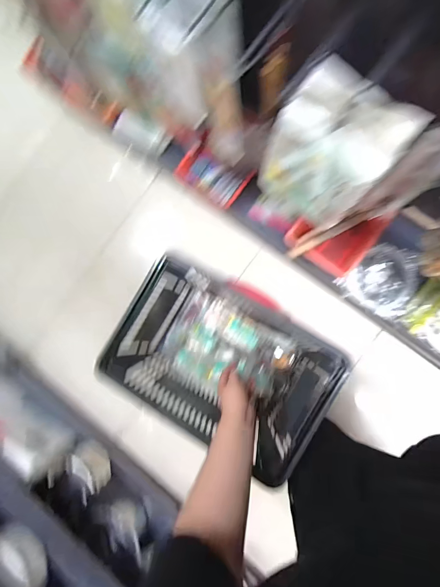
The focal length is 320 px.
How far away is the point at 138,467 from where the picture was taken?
136.3 centimetres

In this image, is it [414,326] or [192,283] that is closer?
[192,283]

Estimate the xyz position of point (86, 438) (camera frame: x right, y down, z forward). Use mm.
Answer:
(-613, 669, 1458)

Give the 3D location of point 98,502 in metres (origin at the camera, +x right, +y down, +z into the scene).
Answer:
(-0.440, 0.758, 1.150)

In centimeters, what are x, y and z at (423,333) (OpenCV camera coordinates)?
(71.0, 13.9, 110.7)

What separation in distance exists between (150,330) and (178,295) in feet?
0.408

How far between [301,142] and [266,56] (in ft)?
0.670

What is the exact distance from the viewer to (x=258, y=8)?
72.7cm

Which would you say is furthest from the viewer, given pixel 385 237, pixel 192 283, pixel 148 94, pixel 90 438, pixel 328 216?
pixel 90 438

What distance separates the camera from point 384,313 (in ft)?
3.896

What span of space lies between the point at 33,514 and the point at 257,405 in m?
0.908

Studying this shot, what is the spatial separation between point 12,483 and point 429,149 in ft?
4.853

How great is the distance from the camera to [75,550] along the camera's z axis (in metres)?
1.054

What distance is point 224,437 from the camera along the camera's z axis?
0.562m

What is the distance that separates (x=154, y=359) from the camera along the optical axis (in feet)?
2.899

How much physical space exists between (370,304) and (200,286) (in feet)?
2.202

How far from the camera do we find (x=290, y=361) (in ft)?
2.779

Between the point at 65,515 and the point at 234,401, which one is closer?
the point at 234,401

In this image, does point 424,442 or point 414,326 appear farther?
point 414,326

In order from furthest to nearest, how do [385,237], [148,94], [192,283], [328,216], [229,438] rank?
[385,237] → [148,94] → [192,283] → [328,216] → [229,438]

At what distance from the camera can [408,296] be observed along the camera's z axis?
1.174m

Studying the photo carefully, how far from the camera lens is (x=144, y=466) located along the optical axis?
137.6 cm

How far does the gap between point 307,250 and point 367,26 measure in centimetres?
61.1
